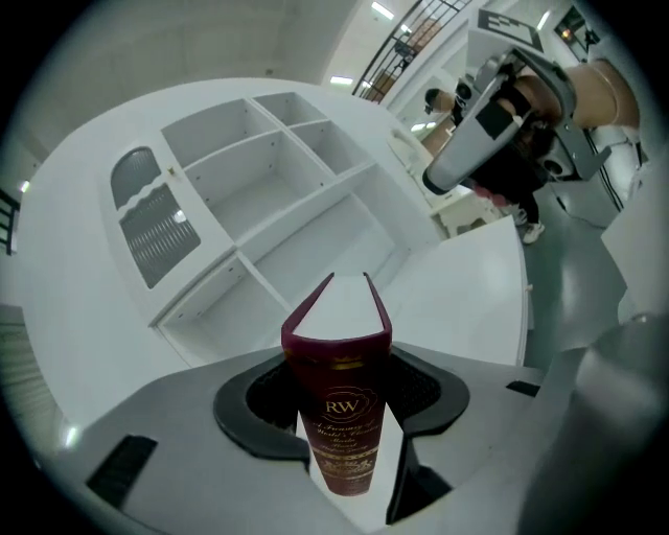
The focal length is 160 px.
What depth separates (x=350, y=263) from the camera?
0.764 metres

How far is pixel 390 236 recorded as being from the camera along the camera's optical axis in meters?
0.919

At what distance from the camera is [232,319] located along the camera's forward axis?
493 millimetres

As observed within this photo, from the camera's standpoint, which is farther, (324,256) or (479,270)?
(324,256)

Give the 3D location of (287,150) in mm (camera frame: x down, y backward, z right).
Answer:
(-471, -538, -202)

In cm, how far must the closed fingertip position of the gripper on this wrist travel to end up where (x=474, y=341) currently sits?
35.9

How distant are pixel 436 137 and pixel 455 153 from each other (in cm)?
651.0

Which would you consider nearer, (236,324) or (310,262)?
(236,324)

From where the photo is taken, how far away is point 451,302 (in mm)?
412

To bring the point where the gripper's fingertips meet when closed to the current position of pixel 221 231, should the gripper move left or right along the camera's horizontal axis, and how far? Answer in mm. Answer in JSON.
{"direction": "left", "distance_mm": 294}

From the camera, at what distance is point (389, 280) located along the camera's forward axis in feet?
2.688

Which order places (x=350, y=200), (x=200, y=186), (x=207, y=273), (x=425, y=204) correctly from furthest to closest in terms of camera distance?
(x=425, y=204), (x=350, y=200), (x=200, y=186), (x=207, y=273)

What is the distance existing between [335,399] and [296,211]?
483 mm

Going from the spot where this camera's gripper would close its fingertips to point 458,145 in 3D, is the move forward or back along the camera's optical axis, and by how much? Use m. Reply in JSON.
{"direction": "back", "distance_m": 0.038}

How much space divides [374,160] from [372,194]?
0.186 metres

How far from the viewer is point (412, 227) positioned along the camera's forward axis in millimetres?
779

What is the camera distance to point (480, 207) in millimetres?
890

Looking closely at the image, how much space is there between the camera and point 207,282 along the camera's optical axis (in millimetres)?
315

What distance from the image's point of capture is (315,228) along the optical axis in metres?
0.726

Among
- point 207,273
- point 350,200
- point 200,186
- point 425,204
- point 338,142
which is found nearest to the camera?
point 207,273

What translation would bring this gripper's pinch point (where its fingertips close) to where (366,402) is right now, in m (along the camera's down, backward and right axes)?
(0.028, 0.033, 0.009)

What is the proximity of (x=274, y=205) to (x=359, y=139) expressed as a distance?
0.924m

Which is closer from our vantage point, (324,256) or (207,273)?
(207,273)

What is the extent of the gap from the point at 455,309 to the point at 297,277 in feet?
1.881

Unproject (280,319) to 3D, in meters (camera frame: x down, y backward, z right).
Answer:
(0.200, -0.567, -0.219)

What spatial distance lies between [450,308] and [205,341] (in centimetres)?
74.1

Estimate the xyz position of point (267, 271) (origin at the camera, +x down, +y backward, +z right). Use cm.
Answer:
(1.6, -59.9, -28.3)
